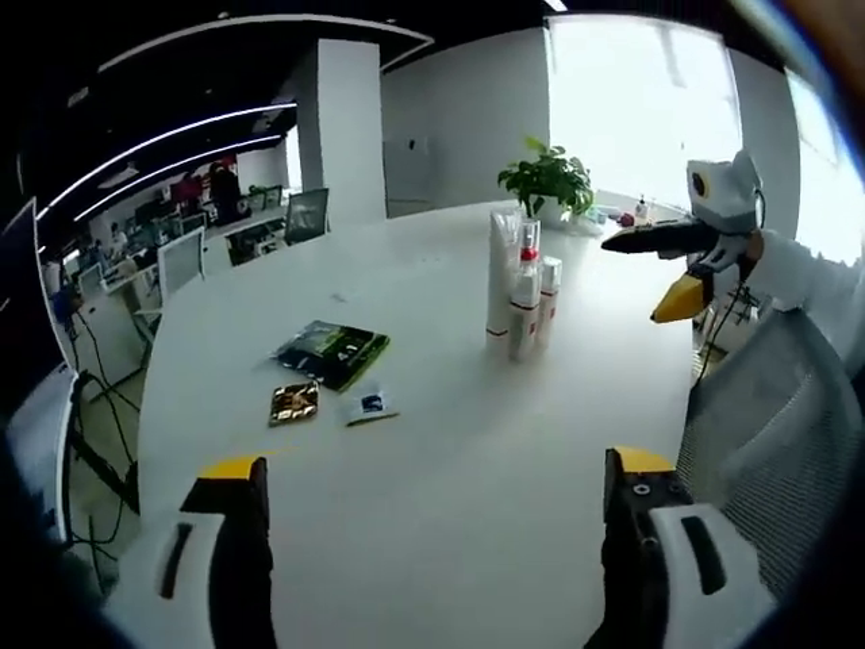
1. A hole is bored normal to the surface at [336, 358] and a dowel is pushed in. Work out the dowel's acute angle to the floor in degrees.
88
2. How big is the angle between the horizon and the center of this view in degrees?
32
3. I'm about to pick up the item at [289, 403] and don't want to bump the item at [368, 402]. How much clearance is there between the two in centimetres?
2.9
